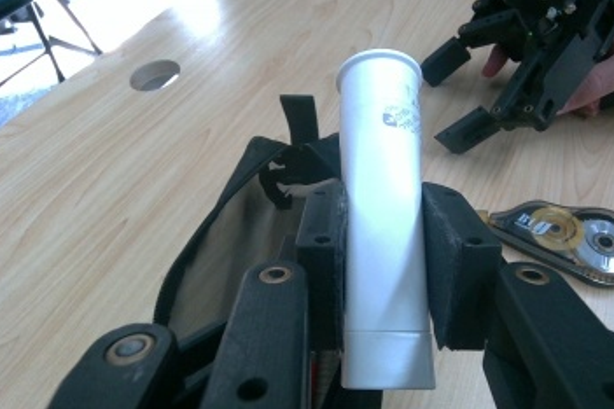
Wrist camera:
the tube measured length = 8.9cm
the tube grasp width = 1.9cm
